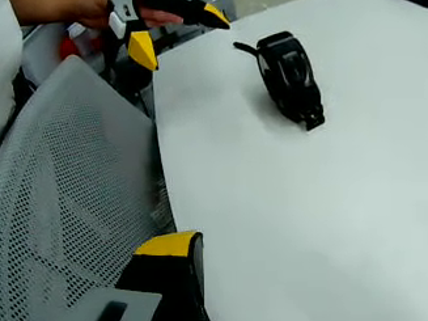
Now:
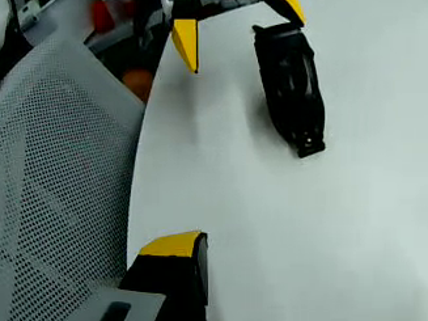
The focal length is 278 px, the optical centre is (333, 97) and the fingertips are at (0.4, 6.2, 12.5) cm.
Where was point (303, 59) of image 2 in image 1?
[302, 57]
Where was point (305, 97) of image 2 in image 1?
[305, 85]
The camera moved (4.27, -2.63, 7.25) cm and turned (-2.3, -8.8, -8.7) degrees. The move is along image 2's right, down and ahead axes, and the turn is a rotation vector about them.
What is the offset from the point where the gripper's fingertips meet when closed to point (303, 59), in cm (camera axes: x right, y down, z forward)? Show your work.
Same point in image 1: (302, 57)
Lens distortion: small
Corrected for the turn = (302, 57) rotated by (2.3, 8.8, 8.7) degrees = (352, 45)
Parallax in x = 352 - 303 = 49 px
Pixels from centre = 352 - 333 = 19 px
Depth = (focal length × move right - pixels from centre × move ahead) / parallax = (278 × 4.27 - 19 × 7.25) / 49 = (1187.06 - 137.75) / 49 = 1049.31 / 49 = 21.4 cm
Right of the camera = (x - centre x) × depth / focal length = (303 - 333) × 21.4 / 278 = -2.3 cm
Down from the camera = (y - centre y) × depth / focal length = (59 - 97) × 21.4 / 278 = -2.9 cm
From the fingertips = (right, down, depth) - fingertips = (-2.3, -2.9, 21.4) - (0.4, 6.2, 12.5) = (-2.7, -9.1, 8.9) cm
Would closing now pinch that exact spot? no
